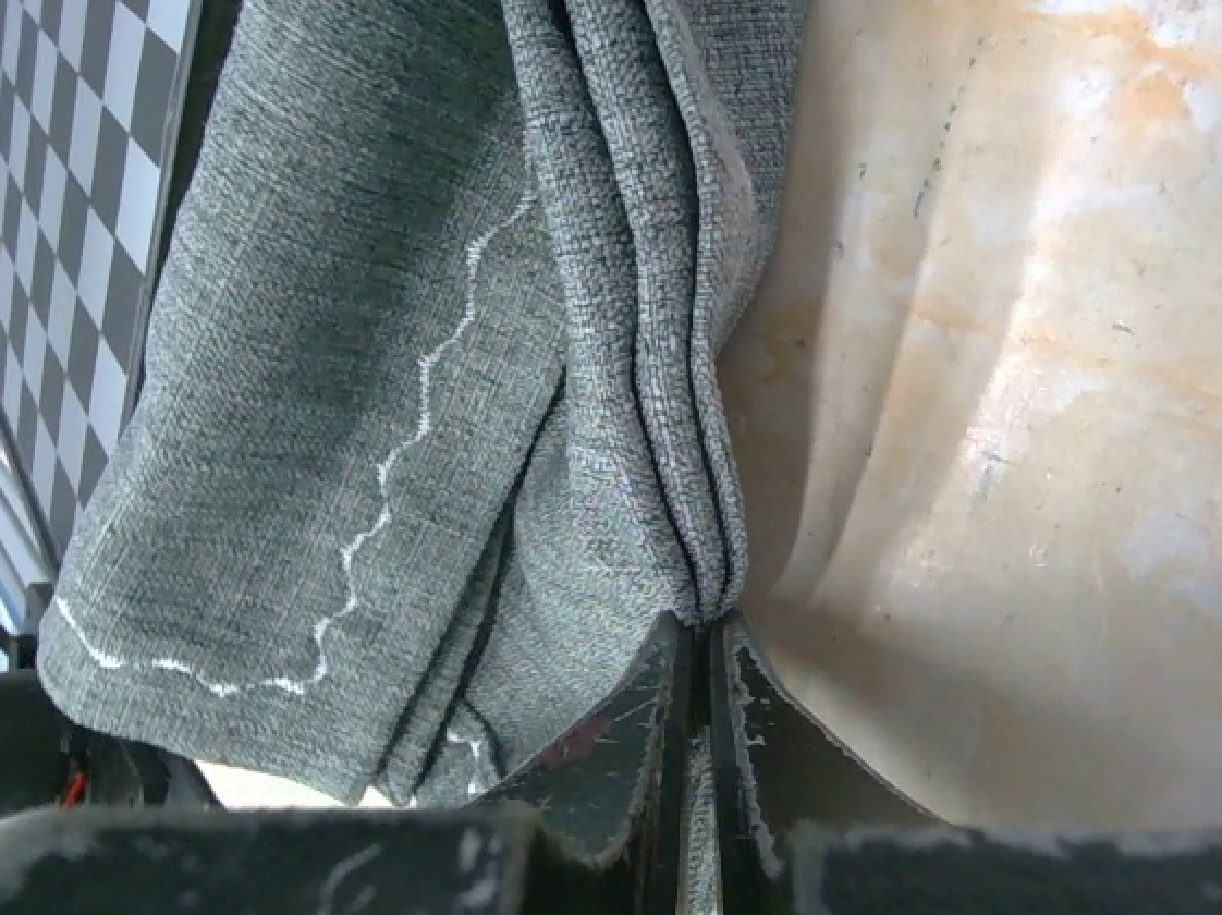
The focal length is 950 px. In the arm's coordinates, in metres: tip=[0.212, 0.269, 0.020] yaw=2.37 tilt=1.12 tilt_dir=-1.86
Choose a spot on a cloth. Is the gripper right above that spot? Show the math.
Cloth: at (408, 515)
Spot straight below the gripper: (743, 627)
Gap right in the picture: about -0.058 m
Gap up in the picture: about 0.019 m
Picture right, in the arm's axes = (cos(yaw), sin(yaw)) = (cos(2.37), sin(2.37)) = (-0.717, 0.697)
Picture up, in the arm's axes = (-sin(yaw), cos(yaw)) = (-0.697, -0.717)
Move = gap right * picture right + gap up * picture up = -0.058 * (-0.717, 0.697) + 0.019 * (-0.697, -0.717) = (0.028, -0.054) m
Goal = tip + move = (0.212, 0.269) + (0.028, -0.054) = (0.240, 0.215) m
Distance to move = sqrt(0.028^2 + (-0.054)^2) = 0.061 m
Lined up (within 0.02 m)? 0.061 >= 0.02, so no
